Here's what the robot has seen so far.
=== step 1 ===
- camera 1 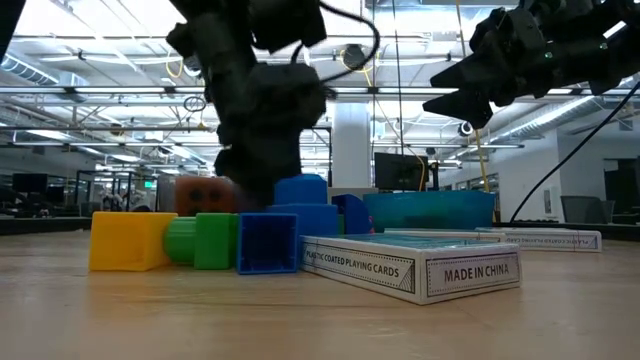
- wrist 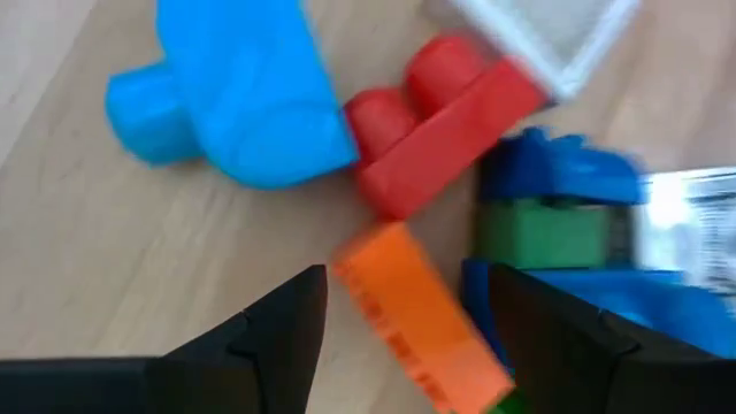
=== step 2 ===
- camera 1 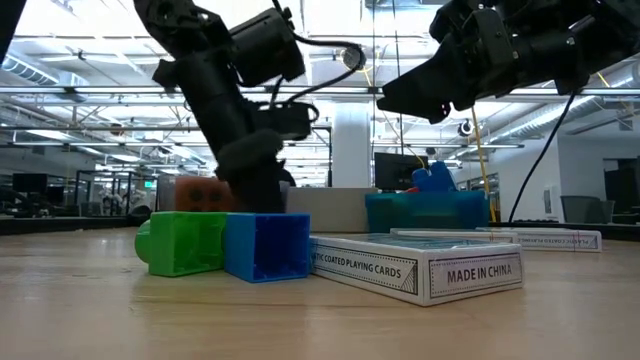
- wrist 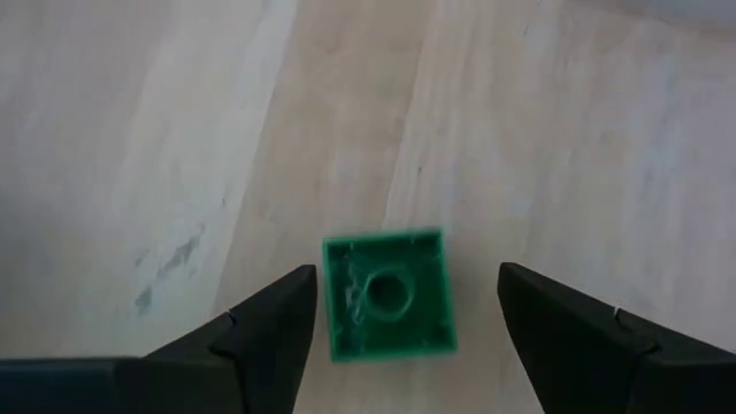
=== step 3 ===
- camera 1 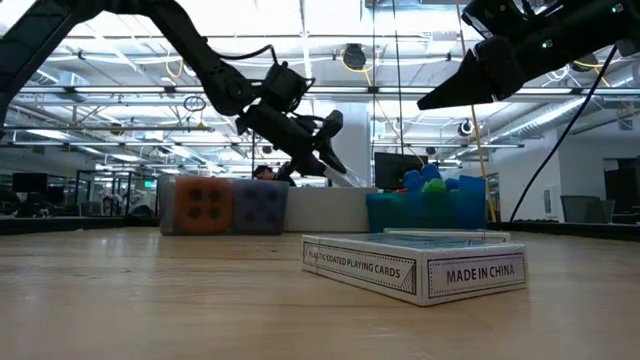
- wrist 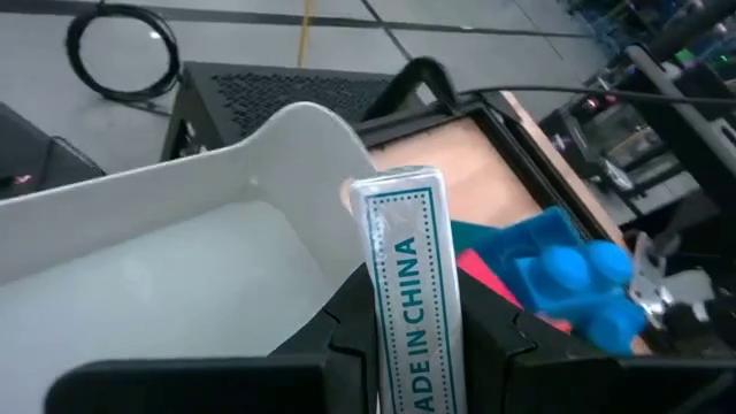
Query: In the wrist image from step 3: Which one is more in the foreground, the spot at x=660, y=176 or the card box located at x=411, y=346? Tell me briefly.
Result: The card box located at x=411, y=346 is the nearer one.
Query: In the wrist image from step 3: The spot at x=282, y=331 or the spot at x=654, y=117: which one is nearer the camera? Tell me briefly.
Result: The spot at x=282, y=331 is closest.
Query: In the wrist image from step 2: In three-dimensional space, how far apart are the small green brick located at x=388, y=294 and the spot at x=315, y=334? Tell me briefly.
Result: It comes to 0.033 m.
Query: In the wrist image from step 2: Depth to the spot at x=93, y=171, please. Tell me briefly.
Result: Roughly 0.129 m from the viewpoint.
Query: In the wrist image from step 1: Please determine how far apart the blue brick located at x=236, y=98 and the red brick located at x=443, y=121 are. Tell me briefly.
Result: About 0.061 m, straight-line.
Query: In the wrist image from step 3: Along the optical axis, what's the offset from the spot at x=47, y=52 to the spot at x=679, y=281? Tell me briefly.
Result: I'd say -0.656 m.
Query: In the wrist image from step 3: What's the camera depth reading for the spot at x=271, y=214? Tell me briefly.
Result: Around 0.227 m.
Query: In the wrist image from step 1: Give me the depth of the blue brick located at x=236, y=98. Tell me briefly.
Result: Looks like 0.100 m.
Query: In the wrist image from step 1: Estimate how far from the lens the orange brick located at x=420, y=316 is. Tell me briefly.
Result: 0.110 m.
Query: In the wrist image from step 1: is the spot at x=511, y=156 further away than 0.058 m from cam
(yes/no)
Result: yes
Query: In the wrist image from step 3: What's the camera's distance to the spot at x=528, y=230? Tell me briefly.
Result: Its depth is about 0.251 m.
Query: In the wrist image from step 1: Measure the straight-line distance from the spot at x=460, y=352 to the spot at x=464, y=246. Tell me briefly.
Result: Close to 0.049 m.
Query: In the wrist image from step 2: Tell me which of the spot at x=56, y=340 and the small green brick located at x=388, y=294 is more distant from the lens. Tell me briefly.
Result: That's the spot at x=56, y=340.
